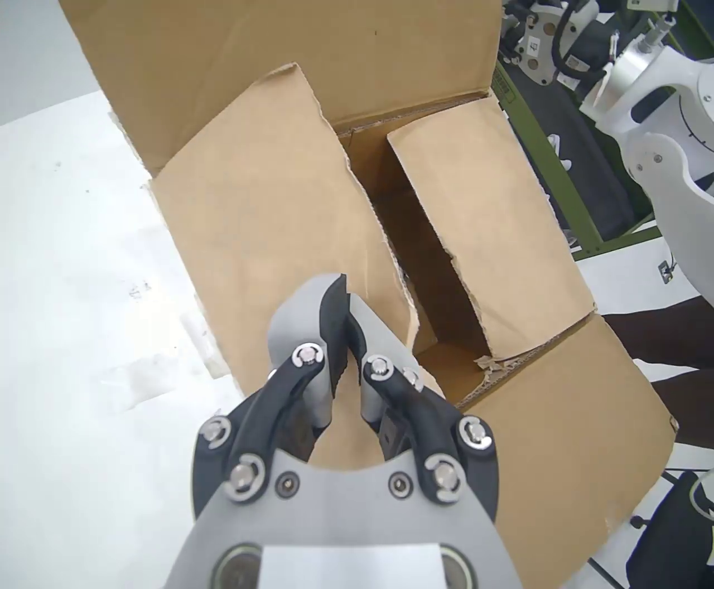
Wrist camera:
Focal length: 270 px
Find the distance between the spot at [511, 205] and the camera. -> 9.1 inches
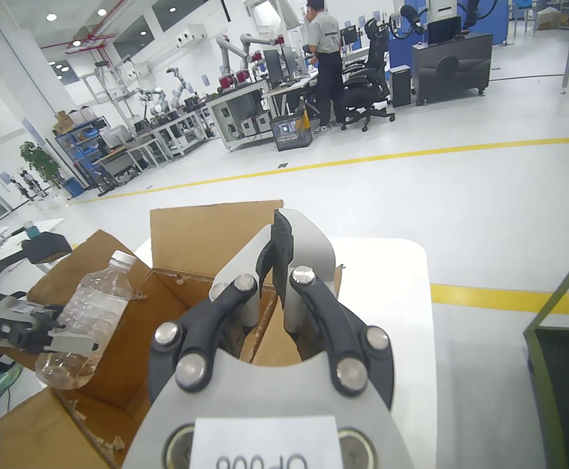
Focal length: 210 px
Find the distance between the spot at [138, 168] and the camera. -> 188.3 inches
